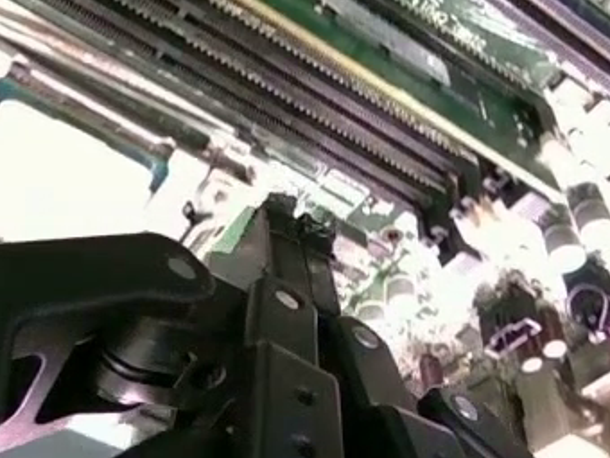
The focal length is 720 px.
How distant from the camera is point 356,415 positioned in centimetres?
10.3

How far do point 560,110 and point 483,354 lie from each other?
3.16 inches

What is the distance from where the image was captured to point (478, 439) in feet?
0.36

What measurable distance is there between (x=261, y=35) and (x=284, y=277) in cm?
5.4

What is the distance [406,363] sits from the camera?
0.708ft

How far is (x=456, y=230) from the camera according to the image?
0.17m

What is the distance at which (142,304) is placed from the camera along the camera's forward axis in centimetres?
10.0

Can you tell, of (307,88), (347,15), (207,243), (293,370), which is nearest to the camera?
(293,370)

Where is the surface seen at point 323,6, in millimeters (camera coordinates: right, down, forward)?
(3, -37, 126)

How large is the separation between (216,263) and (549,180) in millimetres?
63

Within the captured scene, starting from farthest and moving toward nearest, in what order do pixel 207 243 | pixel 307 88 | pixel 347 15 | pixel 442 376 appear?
pixel 442 376 → pixel 207 243 → pixel 307 88 → pixel 347 15

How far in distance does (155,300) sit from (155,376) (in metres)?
0.01

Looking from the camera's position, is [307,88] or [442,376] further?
[442,376]

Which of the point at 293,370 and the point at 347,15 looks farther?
the point at 347,15

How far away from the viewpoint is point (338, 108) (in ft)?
0.52

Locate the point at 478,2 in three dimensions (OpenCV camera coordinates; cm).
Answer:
(3.3, -4.3, 14.6)

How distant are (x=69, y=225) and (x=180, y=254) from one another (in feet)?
0.24

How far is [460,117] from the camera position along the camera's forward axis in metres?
0.13

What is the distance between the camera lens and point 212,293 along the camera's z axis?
0.11m

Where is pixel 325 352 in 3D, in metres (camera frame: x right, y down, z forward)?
(0.003, 0.021, 0.118)

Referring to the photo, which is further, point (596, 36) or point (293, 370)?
point (596, 36)

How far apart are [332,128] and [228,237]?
3.9cm

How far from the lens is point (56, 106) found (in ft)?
0.51
